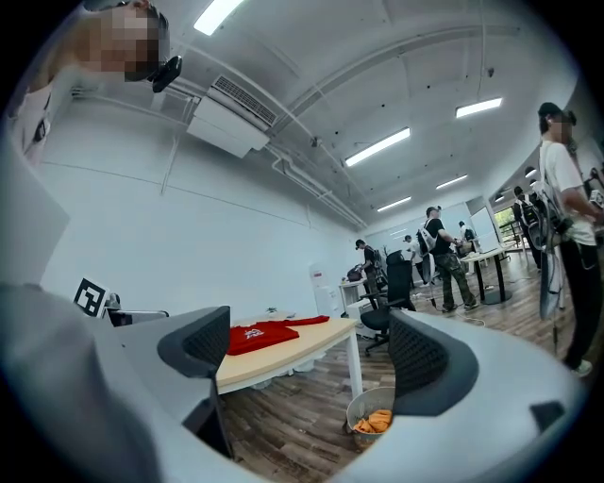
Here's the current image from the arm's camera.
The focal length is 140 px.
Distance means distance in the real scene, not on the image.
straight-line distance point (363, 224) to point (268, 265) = 4.5 m.
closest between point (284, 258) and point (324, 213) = Point (284, 258).
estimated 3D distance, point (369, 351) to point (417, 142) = 4.6 m.
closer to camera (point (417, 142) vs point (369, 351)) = Point (369, 351).
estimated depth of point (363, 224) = 5.3 m.
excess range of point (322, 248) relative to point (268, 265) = 1.3 m.
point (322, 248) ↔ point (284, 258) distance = 1.3 m.
